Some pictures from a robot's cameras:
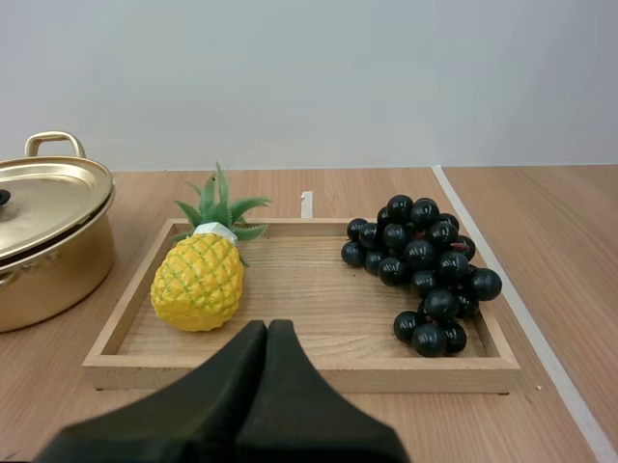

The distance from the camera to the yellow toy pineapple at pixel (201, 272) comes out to 9 inches.
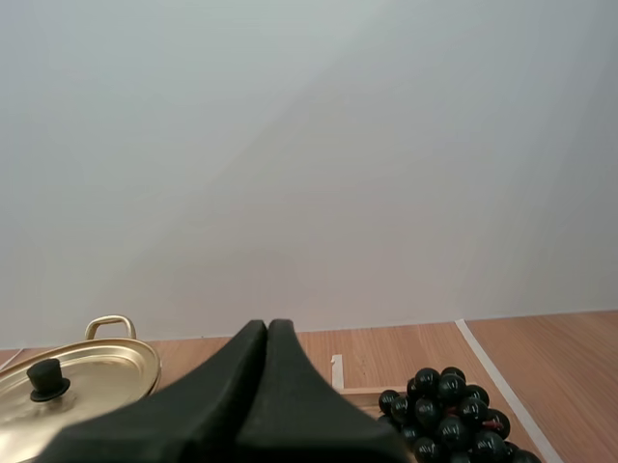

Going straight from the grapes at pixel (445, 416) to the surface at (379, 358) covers 7 inches.
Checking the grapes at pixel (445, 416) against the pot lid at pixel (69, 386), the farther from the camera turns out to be the pot lid.
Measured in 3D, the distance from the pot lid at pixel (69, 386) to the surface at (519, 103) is 21 inches.
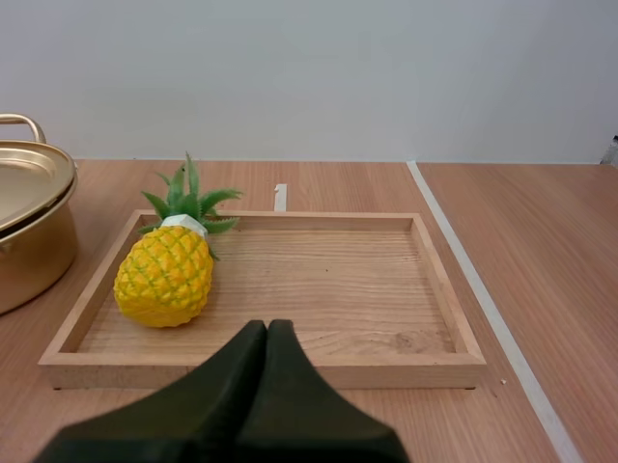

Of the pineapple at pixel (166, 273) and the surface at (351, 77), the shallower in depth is the pineapple at pixel (166, 273).
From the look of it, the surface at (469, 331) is 9 inches from the camera.
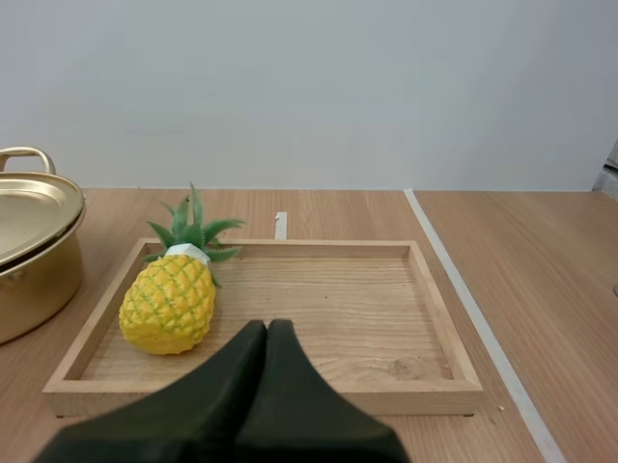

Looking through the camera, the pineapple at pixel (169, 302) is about 9 inches away.
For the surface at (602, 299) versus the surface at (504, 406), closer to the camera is the surface at (504, 406).
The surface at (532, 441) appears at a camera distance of 9 inches.
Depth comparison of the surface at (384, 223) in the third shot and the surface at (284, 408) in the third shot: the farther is the surface at (384, 223) in the third shot.
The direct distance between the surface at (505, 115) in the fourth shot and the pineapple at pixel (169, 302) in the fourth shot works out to 17 inches.
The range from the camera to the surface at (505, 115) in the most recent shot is 18 inches.
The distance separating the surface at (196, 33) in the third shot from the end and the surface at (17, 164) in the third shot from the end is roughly 11 inches.
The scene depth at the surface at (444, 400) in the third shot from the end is 11 inches.
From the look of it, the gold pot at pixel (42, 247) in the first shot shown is 10 inches from the camera.
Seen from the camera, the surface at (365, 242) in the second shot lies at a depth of 19 inches.
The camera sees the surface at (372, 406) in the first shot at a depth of 9 inches.
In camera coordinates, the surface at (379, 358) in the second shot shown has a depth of 17 inches.
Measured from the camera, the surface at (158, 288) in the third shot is 9 inches away.
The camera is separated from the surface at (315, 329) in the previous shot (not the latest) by 10 inches.
